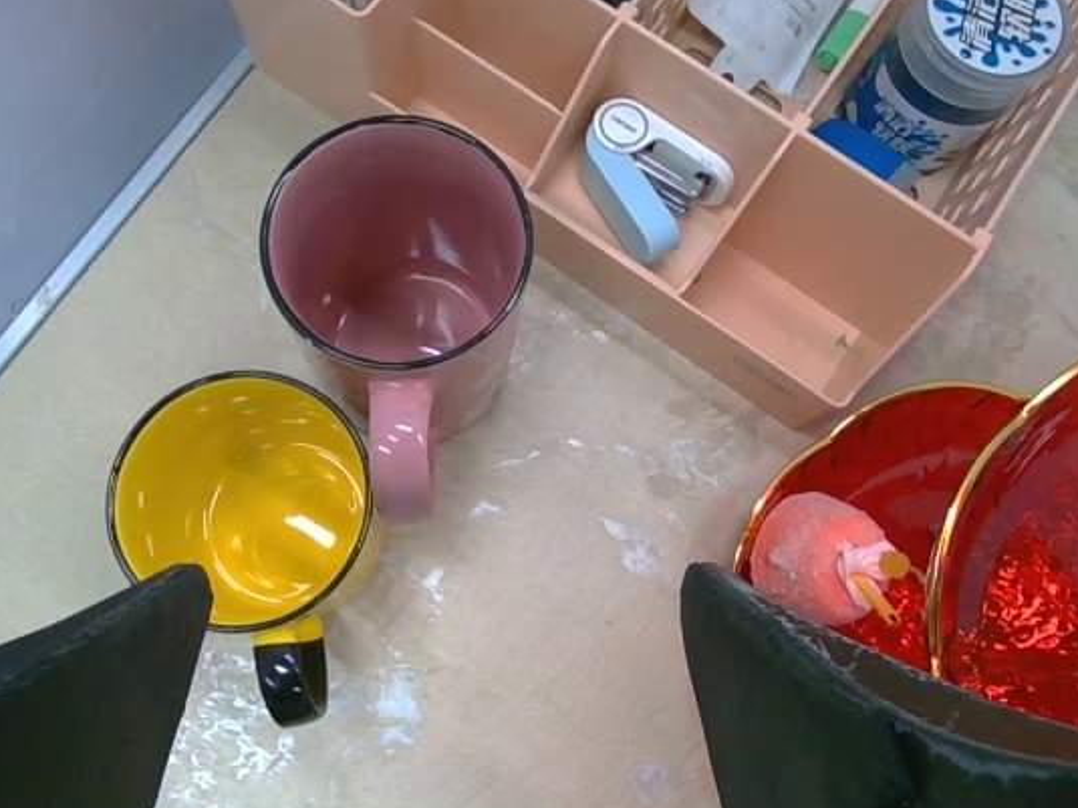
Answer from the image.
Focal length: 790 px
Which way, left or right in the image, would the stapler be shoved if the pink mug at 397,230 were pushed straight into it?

Right

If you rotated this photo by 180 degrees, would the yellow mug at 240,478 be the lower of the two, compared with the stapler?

No

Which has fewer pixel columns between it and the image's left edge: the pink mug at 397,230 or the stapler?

The pink mug

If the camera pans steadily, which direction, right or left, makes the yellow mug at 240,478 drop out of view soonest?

Right

